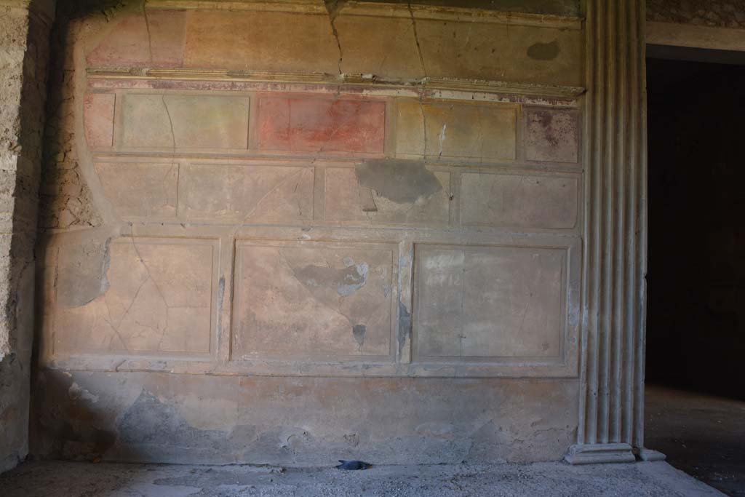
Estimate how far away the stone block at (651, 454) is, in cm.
455.5
